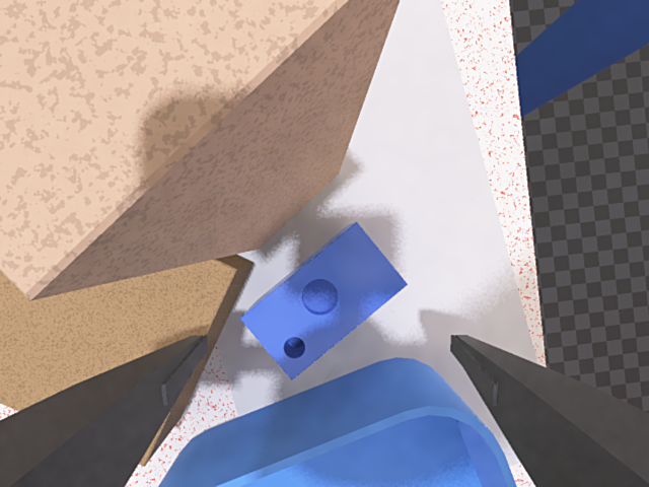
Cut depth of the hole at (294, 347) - 1.8 centimeters
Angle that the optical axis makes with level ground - 88°
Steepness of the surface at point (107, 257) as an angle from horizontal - 90°
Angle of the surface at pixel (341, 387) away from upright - 0°
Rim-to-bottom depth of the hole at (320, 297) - 0.8 centimeters
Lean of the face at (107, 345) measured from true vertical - 90°
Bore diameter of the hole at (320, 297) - 1.9 centimeters
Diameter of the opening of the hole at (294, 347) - 1.2 centimeters
